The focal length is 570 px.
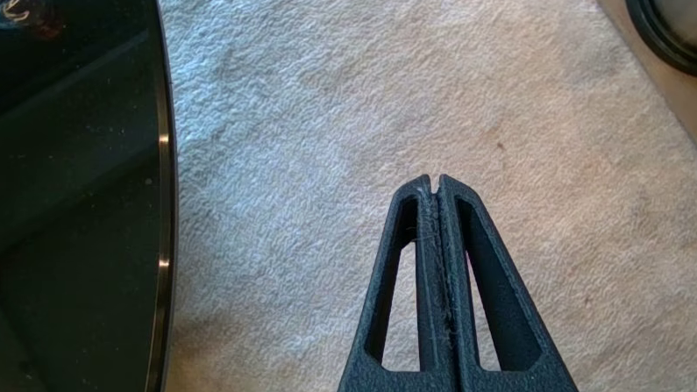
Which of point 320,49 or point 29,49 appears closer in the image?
point 29,49

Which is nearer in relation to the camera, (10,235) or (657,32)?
(10,235)

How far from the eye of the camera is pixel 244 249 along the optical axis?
67.6 cm

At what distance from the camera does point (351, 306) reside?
2.179ft

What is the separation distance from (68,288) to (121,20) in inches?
4.37

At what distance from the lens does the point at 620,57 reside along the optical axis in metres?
0.69

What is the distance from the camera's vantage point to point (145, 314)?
220 millimetres

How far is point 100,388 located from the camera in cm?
21.8

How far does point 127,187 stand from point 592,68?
0.62 m

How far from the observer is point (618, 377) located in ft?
2.07

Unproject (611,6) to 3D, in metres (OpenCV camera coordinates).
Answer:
(0.327, -0.235, 0.706)

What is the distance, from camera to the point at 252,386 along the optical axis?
0.65m

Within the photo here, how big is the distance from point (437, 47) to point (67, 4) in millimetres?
517

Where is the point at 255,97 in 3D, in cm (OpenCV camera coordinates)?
(-11.0, -11.6, 70.5)

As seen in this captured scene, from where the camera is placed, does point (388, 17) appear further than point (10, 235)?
Yes

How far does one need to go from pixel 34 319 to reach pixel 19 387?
0.03 meters

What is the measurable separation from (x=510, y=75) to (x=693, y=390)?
0.43 m

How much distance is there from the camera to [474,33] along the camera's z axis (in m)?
0.70

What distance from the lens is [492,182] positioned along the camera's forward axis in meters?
0.67

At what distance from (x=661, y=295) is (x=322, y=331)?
39.9 cm

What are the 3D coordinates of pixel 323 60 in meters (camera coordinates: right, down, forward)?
(-0.030, -0.161, 0.708)
